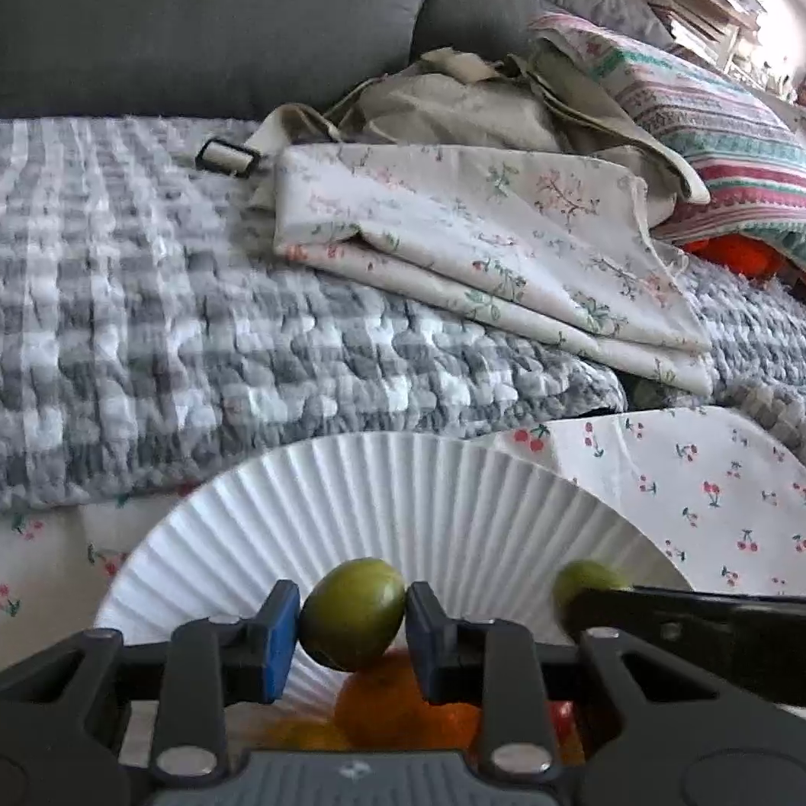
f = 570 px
(1) the yellow-green fruit near x=350, y=621 how wide
Use m.
Solution: 0.024 metres.
(2) Which has the larger distance to the camera, the white fluted plate near x=481, y=525 or the striped pillow near x=769, y=194?
(A) the white fluted plate
(B) the striped pillow
Solution: B
(3) how far the white fluted plate near x=481, y=525 from the striped pillow near x=769, y=194
(A) 0.512 metres
(B) 0.143 metres
(C) 0.968 metres
(D) 0.270 metres
Solution: A
